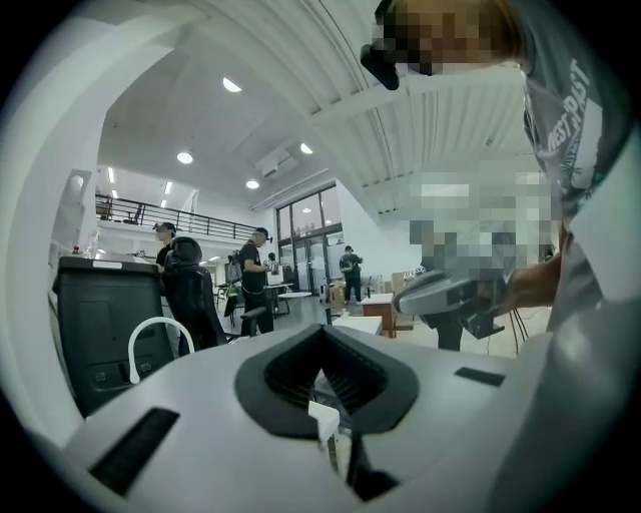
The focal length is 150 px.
Input: Is the gap between the camera and point (186, 291) smaller than 100 cm? Return JSON.
Output: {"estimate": true}
Input: distance camera point (392, 204)
Answer in cm. Return JSON.
Output: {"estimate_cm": 377}
Input: depth of point (257, 185)
Answer in cm. Return JSON.
Output: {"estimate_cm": 577}
